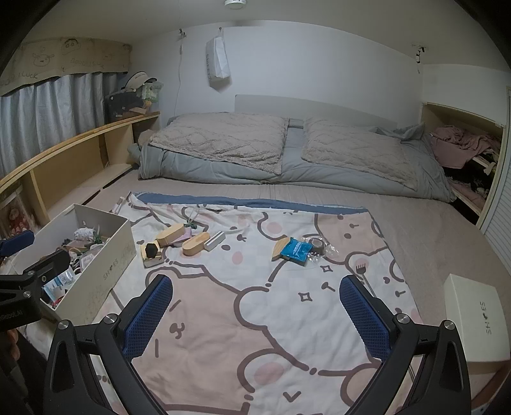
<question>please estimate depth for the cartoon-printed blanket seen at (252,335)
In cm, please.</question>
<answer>By my estimate, the cartoon-printed blanket is 31.2cm from the camera.</answer>
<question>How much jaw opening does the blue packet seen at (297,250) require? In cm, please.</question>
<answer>To fit around the blue packet seen at (297,250), the fingers should spread 5.9cm.</answer>
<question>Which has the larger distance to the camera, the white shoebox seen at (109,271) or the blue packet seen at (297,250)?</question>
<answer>Of the white shoebox seen at (109,271) and the blue packet seen at (297,250), the more remote from the camera is the blue packet.</answer>
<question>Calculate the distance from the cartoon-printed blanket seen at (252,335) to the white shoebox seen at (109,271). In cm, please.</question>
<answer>The distance from the cartoon-printed blanket seen at (252,335) to the white shoebox seen at (109,271) is 34.3cm.</answer>
